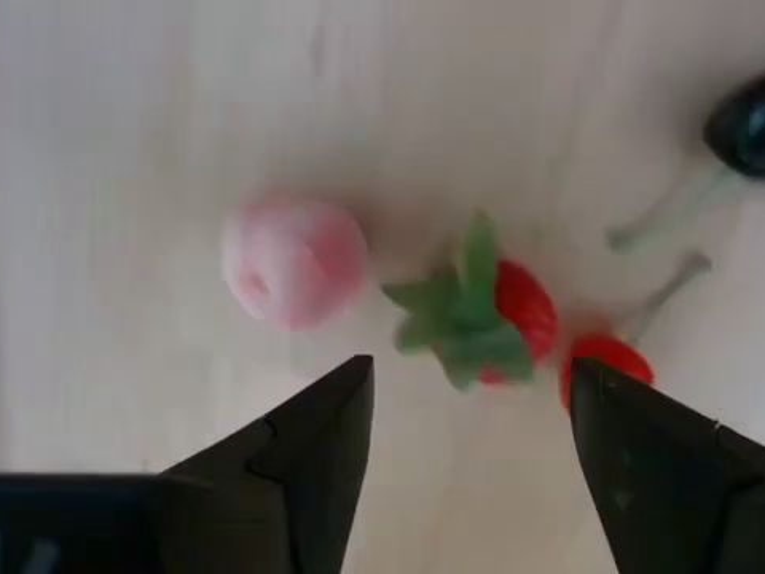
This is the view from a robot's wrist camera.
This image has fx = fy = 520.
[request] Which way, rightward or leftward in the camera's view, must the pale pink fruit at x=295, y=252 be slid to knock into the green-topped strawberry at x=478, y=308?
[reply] rightward
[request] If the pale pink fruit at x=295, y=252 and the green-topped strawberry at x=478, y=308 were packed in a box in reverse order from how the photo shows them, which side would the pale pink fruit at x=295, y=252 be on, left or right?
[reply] right
